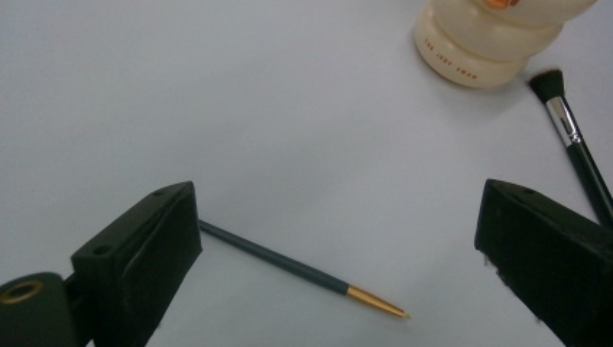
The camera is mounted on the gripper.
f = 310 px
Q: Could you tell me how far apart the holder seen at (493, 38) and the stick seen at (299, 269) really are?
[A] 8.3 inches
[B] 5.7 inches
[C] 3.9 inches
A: A
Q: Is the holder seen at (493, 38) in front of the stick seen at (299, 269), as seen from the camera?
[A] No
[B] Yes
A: A
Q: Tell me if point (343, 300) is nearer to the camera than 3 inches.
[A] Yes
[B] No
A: B
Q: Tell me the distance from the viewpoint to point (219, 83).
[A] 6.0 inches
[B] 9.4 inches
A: B
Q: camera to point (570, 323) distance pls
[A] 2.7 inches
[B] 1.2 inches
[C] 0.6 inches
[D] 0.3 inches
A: A
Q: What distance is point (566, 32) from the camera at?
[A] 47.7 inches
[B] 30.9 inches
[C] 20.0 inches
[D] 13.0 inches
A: D
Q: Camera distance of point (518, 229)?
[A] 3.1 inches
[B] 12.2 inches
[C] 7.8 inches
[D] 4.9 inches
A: A
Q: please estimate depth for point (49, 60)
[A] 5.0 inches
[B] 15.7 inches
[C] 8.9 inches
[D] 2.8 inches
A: C
